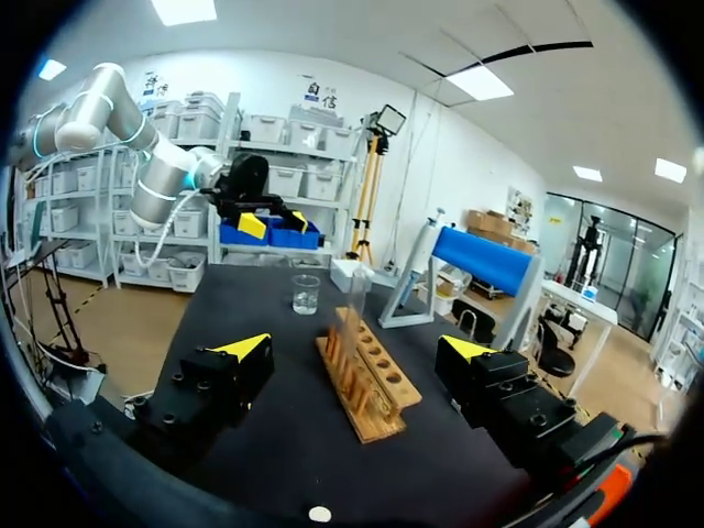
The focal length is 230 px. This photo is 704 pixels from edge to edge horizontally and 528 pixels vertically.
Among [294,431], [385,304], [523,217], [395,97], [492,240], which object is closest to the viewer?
[294,431]

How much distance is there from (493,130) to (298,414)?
13.750ft

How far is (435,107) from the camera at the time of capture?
2592 millimetres

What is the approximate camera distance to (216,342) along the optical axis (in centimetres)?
37.0

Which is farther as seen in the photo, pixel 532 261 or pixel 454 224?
pixel 454 224

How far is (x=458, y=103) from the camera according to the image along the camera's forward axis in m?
2.463

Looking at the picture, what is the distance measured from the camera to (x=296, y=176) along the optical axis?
1.695 meters

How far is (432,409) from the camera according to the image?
12.05 inches

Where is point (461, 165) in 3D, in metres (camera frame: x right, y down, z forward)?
(1.570, -1.370, 3.029)

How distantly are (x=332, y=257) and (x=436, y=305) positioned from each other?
1.216 m

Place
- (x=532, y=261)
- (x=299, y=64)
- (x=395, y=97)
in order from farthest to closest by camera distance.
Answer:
(x=395, y=97) → (x=299, y=64) → (x=532, y=261)

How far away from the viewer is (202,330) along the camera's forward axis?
0.390 metres

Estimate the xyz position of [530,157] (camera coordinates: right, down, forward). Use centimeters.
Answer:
(346.9, -197.6, 333.1)

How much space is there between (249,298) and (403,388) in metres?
0.472

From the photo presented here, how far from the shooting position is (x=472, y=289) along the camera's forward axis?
3.307 m

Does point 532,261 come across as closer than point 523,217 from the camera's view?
Yes

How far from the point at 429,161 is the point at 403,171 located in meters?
0.466

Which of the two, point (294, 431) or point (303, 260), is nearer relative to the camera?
point (294, 431)

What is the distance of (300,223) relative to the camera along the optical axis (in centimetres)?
38.2

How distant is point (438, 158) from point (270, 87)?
2.313 meters

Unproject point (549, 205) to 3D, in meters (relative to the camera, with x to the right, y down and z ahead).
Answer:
(4.910, -1.321, 4.270)

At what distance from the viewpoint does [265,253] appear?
7.355ft

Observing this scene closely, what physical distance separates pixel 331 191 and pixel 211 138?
1243mm
